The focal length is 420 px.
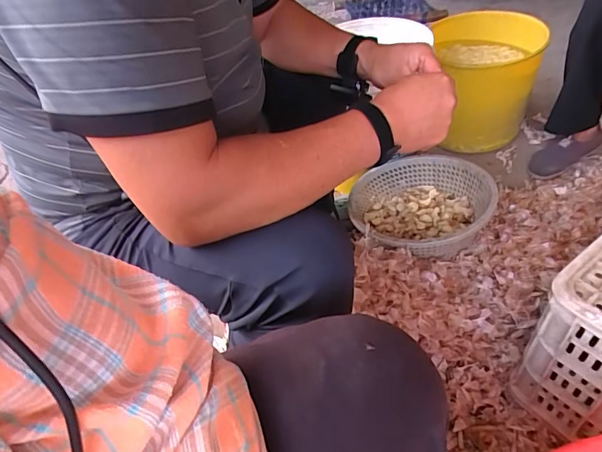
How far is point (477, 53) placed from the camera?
3.770ft

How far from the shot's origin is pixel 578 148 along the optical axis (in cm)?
106.8

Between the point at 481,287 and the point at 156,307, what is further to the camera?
the point at 481,287

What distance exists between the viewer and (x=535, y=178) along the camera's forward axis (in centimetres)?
107.4

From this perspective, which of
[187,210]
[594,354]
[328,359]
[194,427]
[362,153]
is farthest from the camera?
[594,354]

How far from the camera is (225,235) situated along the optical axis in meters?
0.408

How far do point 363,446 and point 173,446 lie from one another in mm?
124

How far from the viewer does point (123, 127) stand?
33.5 centimetres

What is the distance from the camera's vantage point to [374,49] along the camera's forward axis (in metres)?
0.615

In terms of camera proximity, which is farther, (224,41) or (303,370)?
(224,41)

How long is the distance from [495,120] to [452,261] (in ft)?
1.565

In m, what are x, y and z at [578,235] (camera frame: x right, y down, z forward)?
(0.509, 0.017, 0.766)

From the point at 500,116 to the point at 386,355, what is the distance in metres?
1.001

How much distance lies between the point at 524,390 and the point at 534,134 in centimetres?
81.3

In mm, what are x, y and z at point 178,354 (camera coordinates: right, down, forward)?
(-68, 72, 234)

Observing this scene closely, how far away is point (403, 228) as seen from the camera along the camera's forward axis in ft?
3.065

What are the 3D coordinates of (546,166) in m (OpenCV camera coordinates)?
(0.636, -0.155, 1.085)

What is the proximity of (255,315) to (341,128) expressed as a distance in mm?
209

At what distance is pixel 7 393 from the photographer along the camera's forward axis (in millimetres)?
175

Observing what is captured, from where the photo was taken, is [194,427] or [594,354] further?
[594,354]

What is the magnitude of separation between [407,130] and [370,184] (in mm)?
553

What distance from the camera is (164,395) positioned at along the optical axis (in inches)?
8.56

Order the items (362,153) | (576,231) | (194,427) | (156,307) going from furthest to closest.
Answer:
(576,231) → (362,153) → (156,307) → (194,427)
